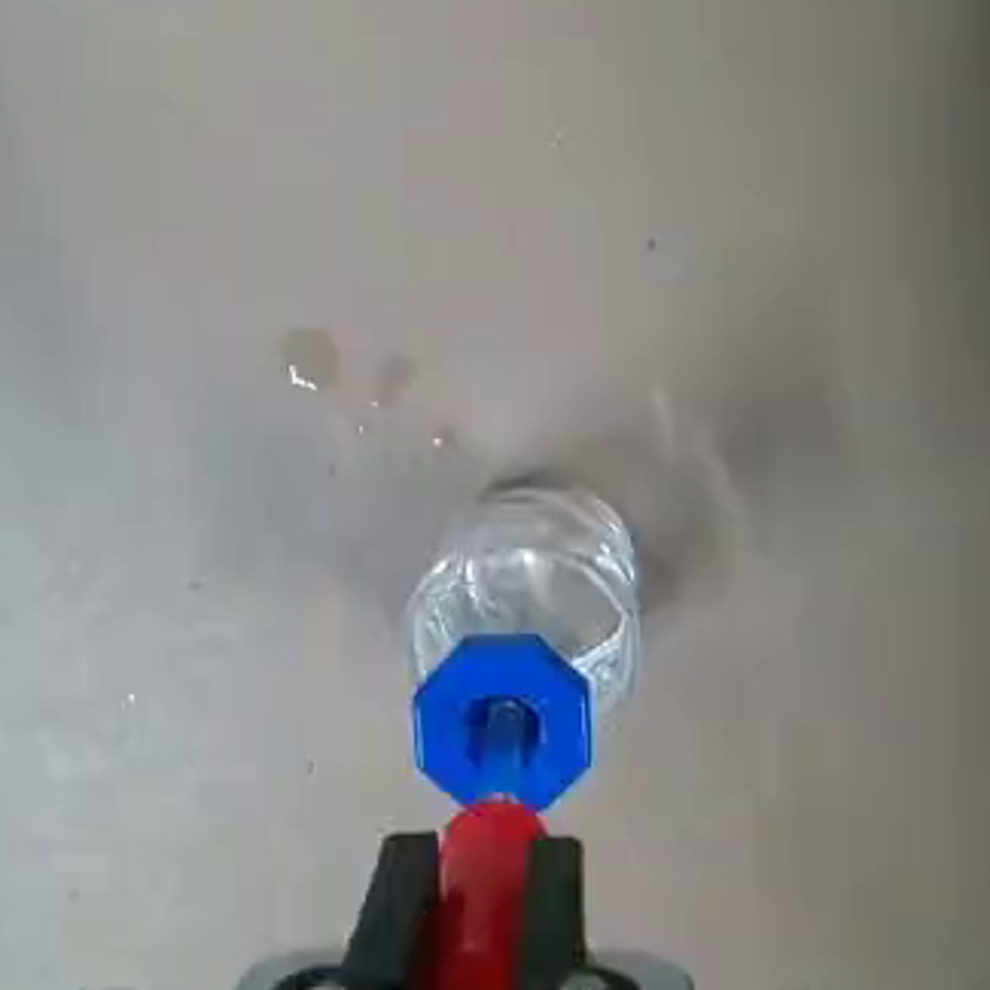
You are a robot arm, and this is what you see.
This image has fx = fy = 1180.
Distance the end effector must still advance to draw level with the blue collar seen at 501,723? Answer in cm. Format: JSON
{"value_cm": 7.4}
